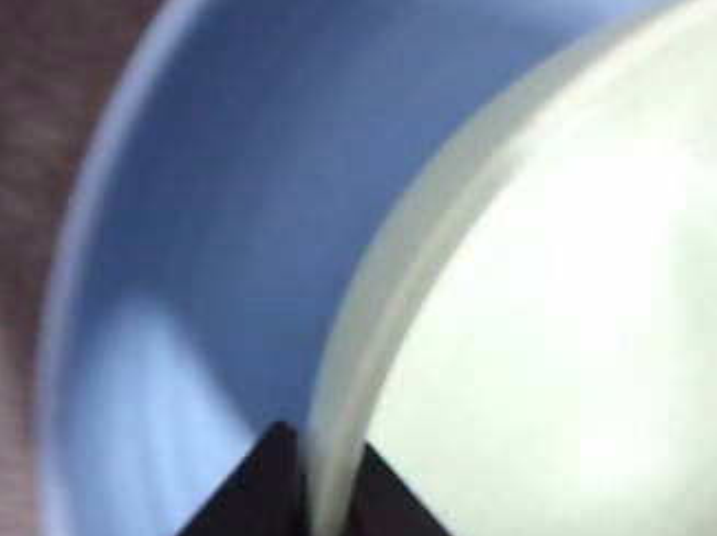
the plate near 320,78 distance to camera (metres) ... 0.151
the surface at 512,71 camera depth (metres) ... 0.162
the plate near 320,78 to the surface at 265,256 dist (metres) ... 0.029
